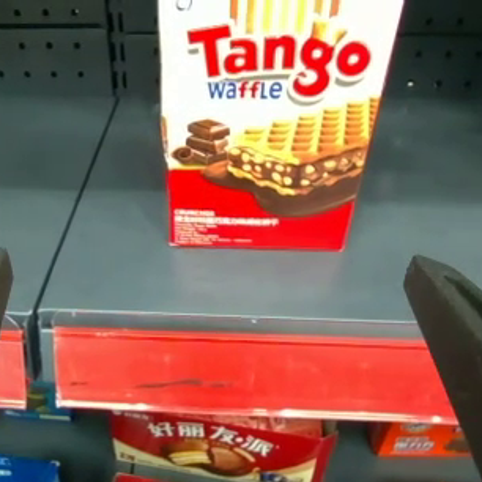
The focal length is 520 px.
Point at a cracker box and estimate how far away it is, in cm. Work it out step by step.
Location: (274, 63)
Edges: (161, 125), (374, 125)
Apparent size = 374 − 161 = 213 px
Physical size ≈ 10.2 cm
Depth = focal length × physical size ÷ apparent size = 520 × 10.2 ÷ 213 = 24.9 cm
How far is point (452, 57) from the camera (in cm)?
44.5
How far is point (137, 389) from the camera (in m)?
0.258
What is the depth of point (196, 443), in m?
0.599
